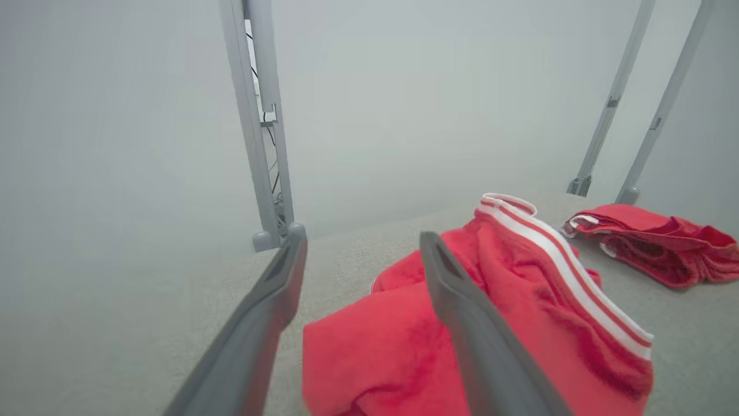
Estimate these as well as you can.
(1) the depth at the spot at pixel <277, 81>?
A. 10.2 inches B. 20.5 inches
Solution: B.
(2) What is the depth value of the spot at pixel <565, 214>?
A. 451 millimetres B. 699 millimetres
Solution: A.
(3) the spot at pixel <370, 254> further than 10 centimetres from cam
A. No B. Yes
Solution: B.
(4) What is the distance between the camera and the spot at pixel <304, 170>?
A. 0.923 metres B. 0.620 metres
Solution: B.
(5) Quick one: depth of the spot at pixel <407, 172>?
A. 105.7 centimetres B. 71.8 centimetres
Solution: B.
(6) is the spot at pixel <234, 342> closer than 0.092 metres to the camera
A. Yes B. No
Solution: A.
